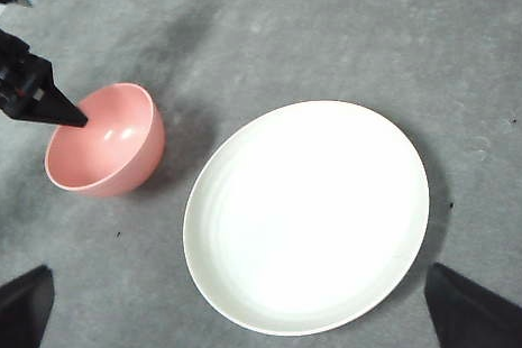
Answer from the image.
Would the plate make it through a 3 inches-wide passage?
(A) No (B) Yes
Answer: (A) No
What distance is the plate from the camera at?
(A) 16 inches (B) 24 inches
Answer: (A) 16 inches
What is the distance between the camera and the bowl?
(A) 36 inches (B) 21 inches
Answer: (B) 21 inches
